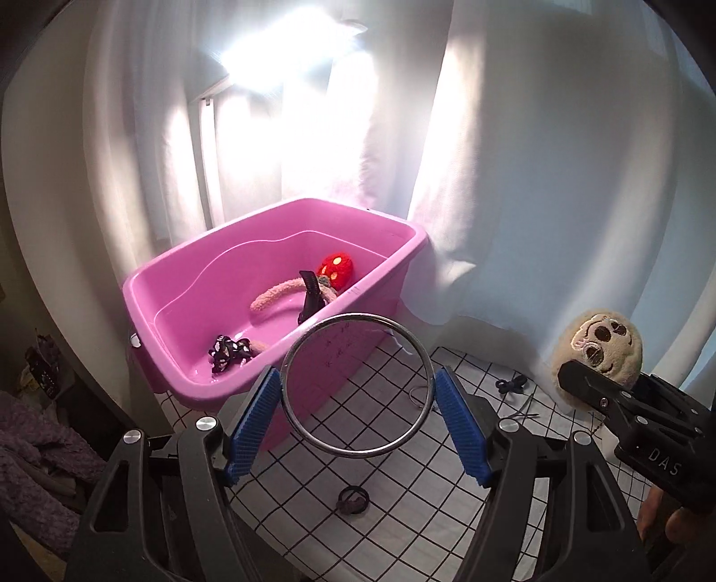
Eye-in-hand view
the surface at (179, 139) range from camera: 347 mm
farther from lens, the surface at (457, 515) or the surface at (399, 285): the surface at (399, 285)
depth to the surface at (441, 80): 237 mm
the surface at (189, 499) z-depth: 42 mm
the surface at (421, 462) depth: 293 mm
